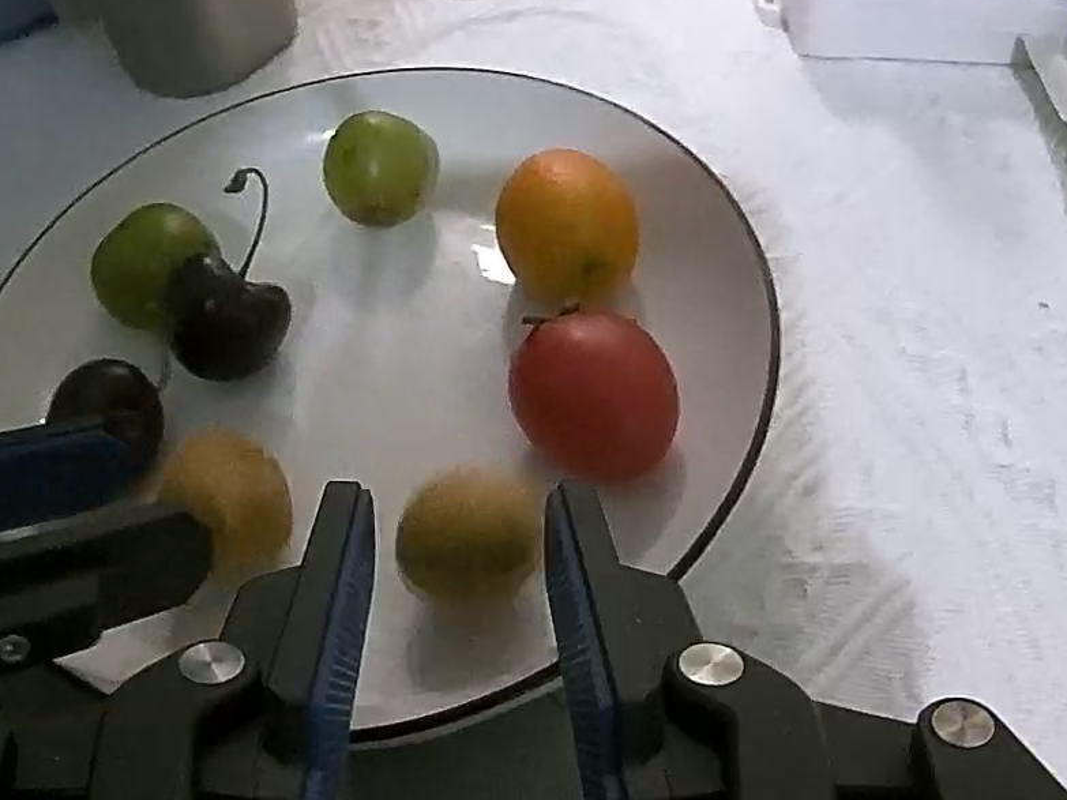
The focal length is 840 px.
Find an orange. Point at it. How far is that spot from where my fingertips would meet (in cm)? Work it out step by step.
Where the fingertips would meet: pixel (463, 514), depth ≈ 12.9 cm
Orange: pixel (563, 221), depth ≈ 17.3 cm
Forward = object depth - fingertip depth = 17.3 - 12.9 = 4.4 cm
Right of the fingertips ≈ 2.1 cm
Down from the fingertips ≈ -4.9 cm
Straight-line distance = √(forward² + right² + down²) = √(4.4² + 2.1² + (-4.9)²) = 6.9 cm
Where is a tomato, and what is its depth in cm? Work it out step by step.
Pixel: (593, 393)
Edges: (510, 396), (677, 396)
Size in the image = 677 - 510 = 167 px
True size ≈ 3.0 cm
Depth = focal length × true size / size in the image = 840 × 3.0 / 167 = 15.1 cm
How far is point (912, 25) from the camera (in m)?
0.237
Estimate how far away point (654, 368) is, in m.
0.146
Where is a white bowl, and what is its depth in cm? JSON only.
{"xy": [382, 386], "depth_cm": 18.5}
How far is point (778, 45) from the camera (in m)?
0.262
